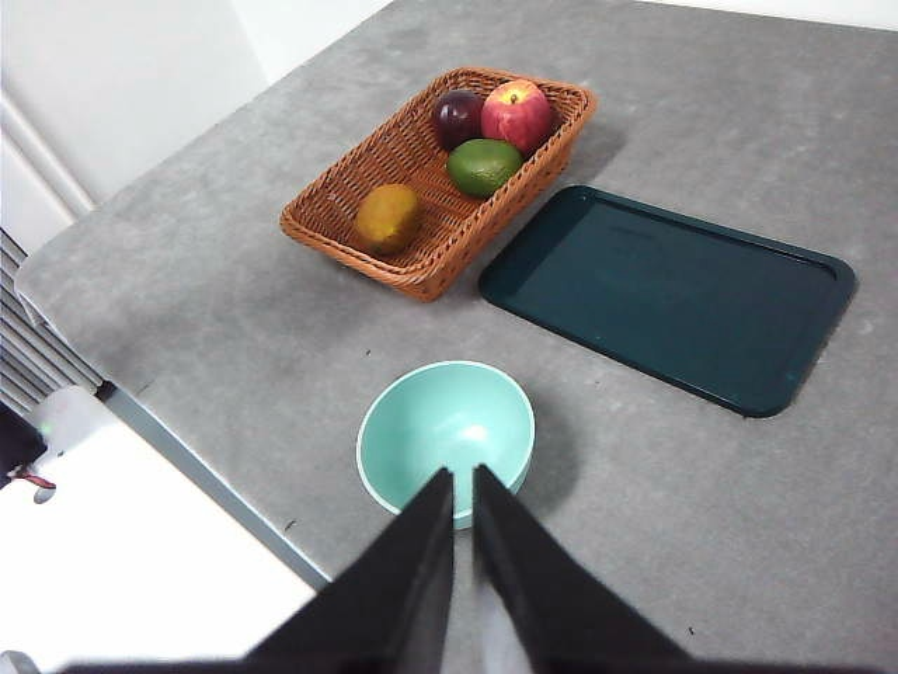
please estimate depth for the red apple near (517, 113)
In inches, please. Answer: about 23.6 in
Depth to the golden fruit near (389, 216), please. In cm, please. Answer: about 57.1 cm
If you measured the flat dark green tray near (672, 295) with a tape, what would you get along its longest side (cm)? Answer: about 26.9 cm
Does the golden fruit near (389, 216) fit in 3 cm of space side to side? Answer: no
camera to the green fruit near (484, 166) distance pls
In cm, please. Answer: about 58.8 cm
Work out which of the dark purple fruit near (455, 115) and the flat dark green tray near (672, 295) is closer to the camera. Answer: the flat dark green tray
